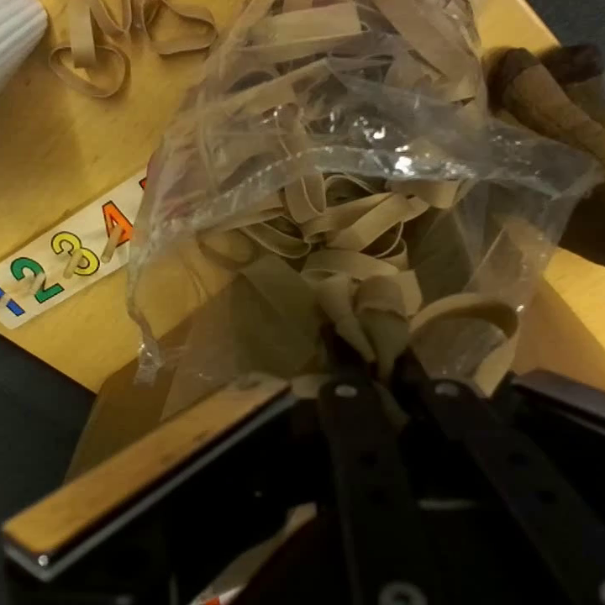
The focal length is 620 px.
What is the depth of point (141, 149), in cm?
42.7
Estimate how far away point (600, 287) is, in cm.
47.3
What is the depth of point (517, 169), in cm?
18.4
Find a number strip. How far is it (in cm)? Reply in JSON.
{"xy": [58, 260], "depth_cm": 47.7}
